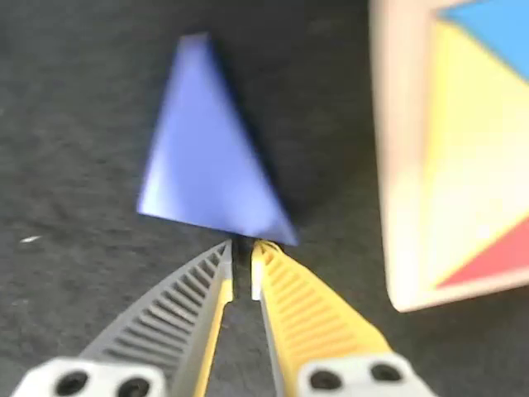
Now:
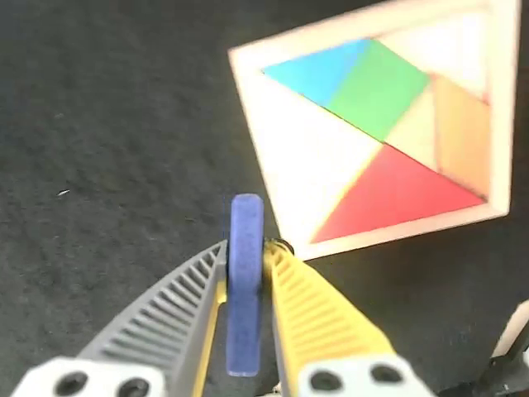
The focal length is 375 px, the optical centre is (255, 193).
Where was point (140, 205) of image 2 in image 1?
[174, 249]
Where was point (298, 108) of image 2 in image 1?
[484, 88]
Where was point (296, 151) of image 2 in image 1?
[453, 160]
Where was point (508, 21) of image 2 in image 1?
out of view
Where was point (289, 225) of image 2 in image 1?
[408, 264]
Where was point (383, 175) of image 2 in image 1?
out of view
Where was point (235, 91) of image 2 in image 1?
[375, 57]
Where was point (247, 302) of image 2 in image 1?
moved
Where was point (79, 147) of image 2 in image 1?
[59, 168]
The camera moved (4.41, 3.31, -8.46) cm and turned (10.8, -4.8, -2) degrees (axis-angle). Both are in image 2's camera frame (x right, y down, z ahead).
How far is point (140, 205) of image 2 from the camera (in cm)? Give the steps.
Same point in image 1: (174, 249)
Lens distortion: small
With the camera's turn undone = (174, 249) rotated by (-10.8, 4.8, 2) degrees = (200, 320)
Shift in y = 320 - 205 = 115 px
Pixels from centre = 320 - 193 = 127 px
Depth = (focal length × move down - pixels from centre × move ahead) / shift = (375 × 3.31 - 127 × (-8.46)) / 115 = (1241.25 - (-1074.42)) / 115 = 2315.67 / 115 = 20.1 cm
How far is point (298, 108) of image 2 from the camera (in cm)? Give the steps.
Same point in image 1: (484, 88)
Lens distortion: small
With the camera's turn undone = (484, 88) rotated by (-10.8, 4.8, 2) degrees = (523, 166)
Shift in x = 523 - 298 = 225 px
Pixels from centre = 523 - 255 = 268 px
Depth = (focal length × move right - pixels from centre × move ahead) / shift = (375 × 4.41 - 268 × (-8.46)) / 225 = (1653.75 - (-2267.28)) / 225 = 3921.03 / 225 = 17.4 cm
